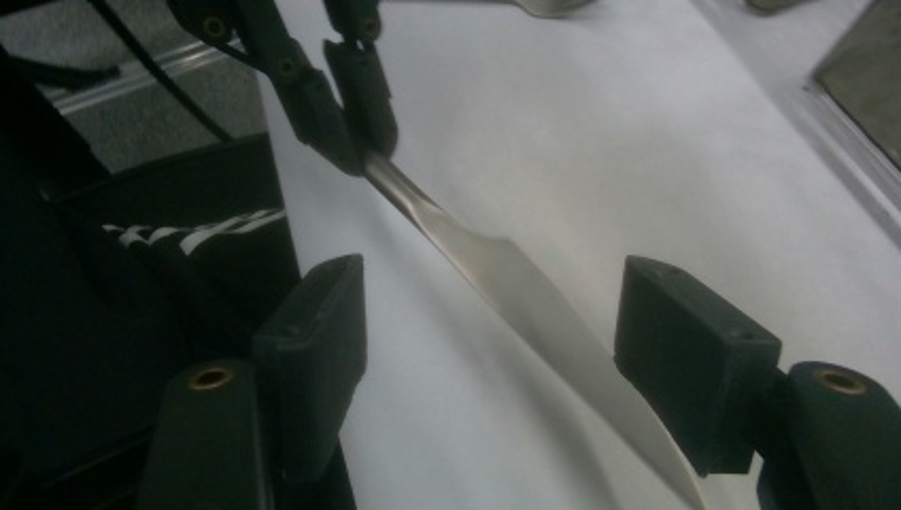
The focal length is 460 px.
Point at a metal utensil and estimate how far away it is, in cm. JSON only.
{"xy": [489, 260], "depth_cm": 20.4}
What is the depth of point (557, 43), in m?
0.250
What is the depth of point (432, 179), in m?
0.223
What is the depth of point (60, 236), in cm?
22.1
